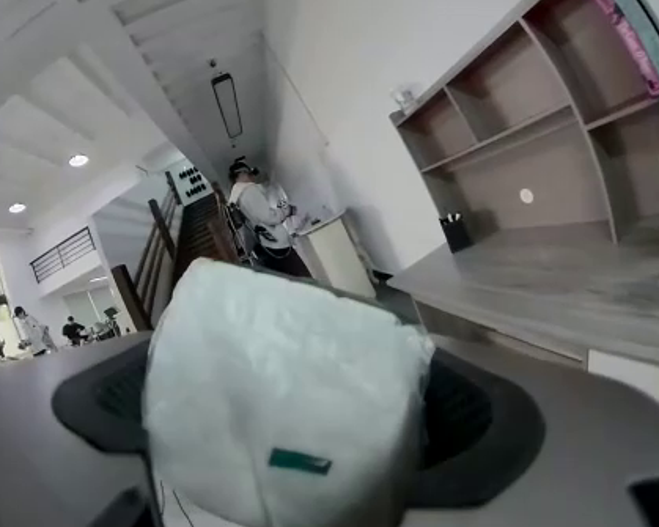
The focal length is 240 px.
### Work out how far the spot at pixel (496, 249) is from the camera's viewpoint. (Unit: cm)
77.3 centimeters

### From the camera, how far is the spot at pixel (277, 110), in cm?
248.8 centimeters

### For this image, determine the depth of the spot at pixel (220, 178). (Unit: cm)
471.4 centimeters

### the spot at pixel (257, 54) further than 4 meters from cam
no

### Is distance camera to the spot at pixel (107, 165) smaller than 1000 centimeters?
yes

